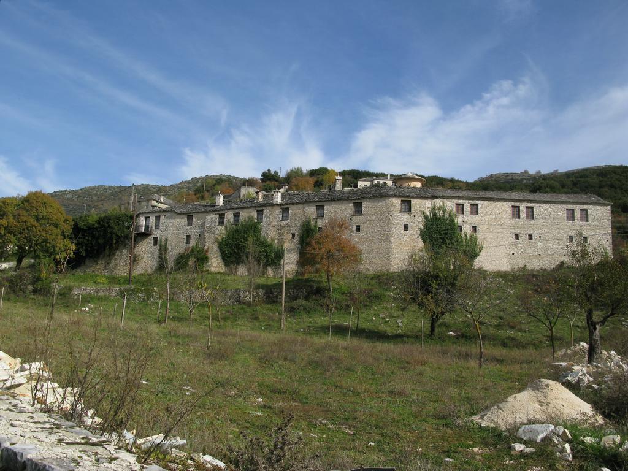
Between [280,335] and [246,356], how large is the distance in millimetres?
5500

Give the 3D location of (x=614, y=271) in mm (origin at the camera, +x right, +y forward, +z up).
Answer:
(12554, 19938, -1500)

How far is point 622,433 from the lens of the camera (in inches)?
352

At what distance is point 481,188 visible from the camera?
79188mm

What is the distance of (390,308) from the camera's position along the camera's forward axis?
111 ft

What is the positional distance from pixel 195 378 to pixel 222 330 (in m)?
12.3

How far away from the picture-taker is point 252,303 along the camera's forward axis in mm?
36719

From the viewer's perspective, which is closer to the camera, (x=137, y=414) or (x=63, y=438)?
(x=63, y=438)

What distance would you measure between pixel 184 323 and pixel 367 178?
5473 cm

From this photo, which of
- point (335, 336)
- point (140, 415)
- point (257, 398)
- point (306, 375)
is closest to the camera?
point (140, 415)

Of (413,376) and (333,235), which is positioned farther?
(333,235)

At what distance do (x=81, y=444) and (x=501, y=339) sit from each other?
84.0ft

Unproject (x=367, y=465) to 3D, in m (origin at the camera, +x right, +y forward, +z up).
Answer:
(0.79, 7.11, -3.43)

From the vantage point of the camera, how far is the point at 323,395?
12.9 metres

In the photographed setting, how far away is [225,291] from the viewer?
38.2 meters

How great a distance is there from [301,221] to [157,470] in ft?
138

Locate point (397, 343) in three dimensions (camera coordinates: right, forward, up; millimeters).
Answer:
(4357, 25000, -5676)

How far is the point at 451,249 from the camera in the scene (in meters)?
37.1

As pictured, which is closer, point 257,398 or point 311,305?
point 257,398

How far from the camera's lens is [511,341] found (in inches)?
1032

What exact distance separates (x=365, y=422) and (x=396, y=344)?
14.0 metres

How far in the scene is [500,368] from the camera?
18203 millimetres

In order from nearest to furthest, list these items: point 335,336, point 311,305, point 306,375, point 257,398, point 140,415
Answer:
point 140,415, point 257,398, point 306,375, point 335,336, point 311,305
